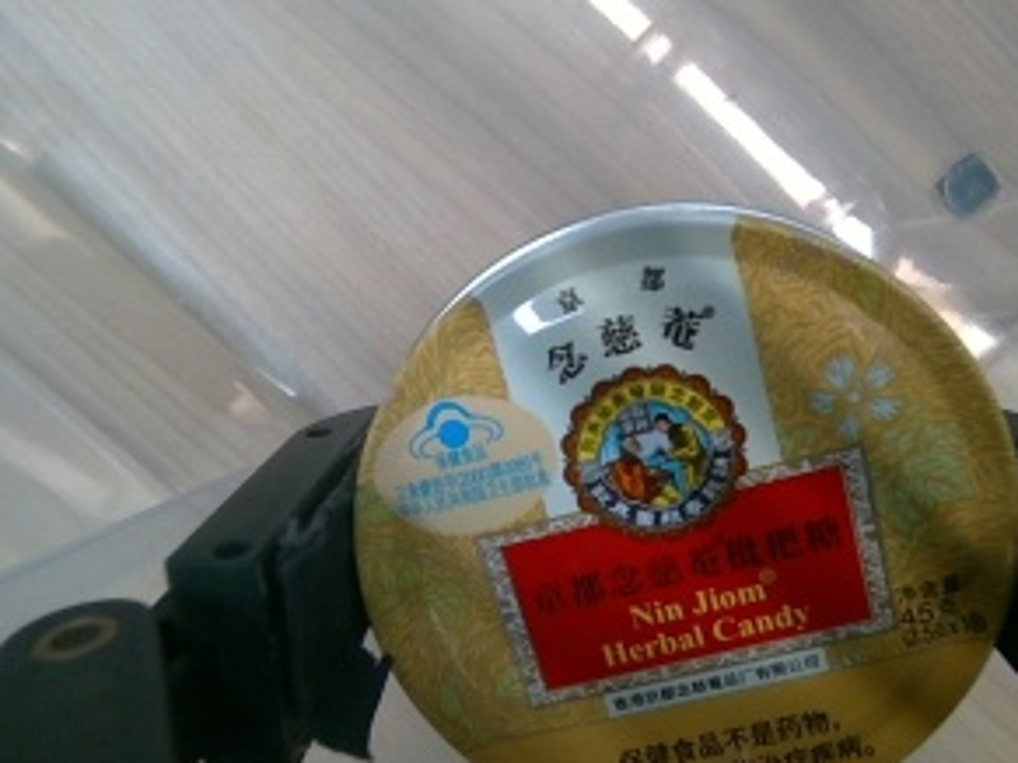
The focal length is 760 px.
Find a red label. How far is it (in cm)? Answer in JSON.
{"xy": [634, 603], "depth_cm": 7.0}
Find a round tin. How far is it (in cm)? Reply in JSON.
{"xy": [687, 526], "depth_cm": 6.8}
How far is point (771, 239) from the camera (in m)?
0.06
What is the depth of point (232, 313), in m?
0.14
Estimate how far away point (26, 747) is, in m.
0.05
